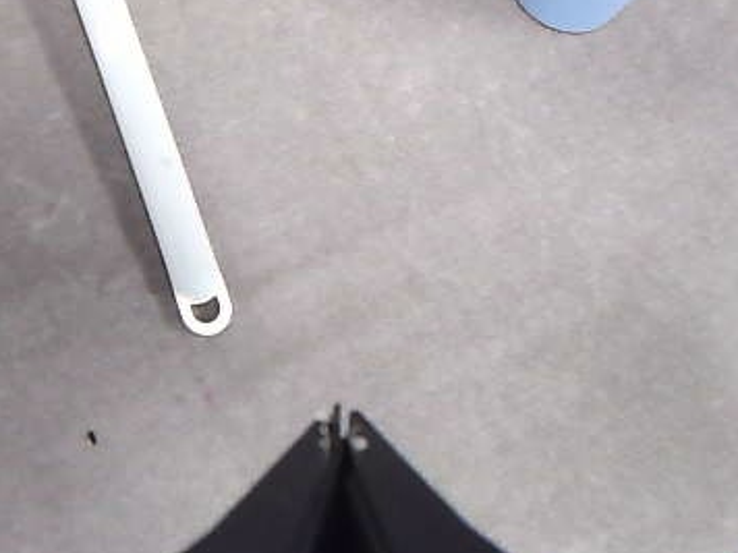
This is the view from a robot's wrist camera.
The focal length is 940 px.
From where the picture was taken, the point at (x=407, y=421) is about 0.362 meters away.
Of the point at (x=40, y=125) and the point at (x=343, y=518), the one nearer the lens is the point at (x=343, y=518).
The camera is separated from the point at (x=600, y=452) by 0.374 meters.
